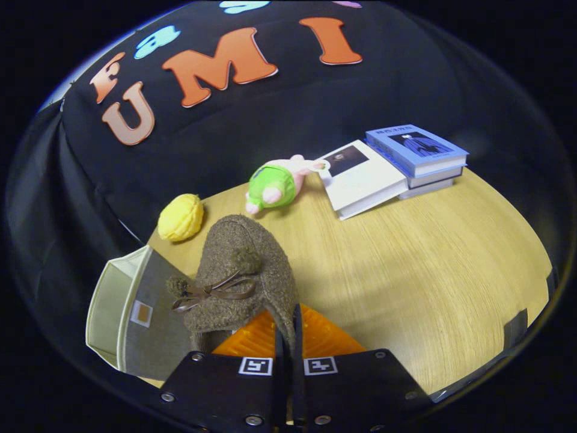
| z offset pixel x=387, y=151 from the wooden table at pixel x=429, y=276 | 176 millimeters. |
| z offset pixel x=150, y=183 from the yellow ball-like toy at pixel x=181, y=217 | 236 millimeters. |
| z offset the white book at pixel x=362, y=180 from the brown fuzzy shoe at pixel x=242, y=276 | 262 millimeters. |
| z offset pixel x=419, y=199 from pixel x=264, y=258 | 211 millimeters. |
